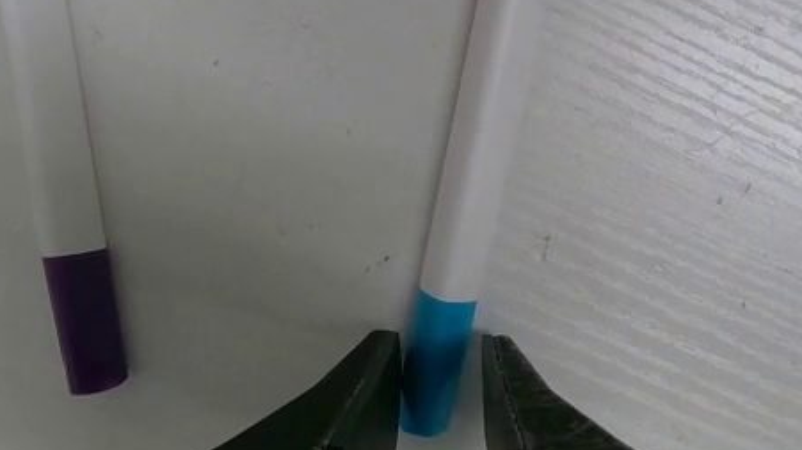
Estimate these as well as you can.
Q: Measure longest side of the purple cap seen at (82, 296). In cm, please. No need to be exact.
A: 3 cm
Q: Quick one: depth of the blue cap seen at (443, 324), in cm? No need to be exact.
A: 15 cm
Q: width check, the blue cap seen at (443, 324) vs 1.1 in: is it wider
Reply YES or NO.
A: NO
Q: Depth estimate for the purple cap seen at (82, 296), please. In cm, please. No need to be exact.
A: 14 cm
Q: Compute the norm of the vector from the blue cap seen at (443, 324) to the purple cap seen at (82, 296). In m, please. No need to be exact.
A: 0.08 m
